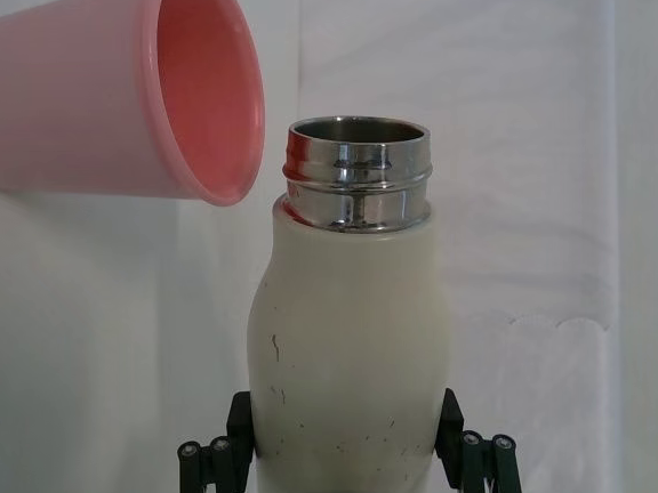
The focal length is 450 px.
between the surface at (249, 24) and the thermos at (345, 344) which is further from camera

the surface at (249, 24)

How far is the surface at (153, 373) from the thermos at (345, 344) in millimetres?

around 149 millimetres

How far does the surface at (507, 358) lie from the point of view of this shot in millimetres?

around 401 millimetres

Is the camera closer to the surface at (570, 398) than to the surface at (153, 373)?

no

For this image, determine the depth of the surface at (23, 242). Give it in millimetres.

around 161 millimetres

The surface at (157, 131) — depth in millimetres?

around 107 millimetres

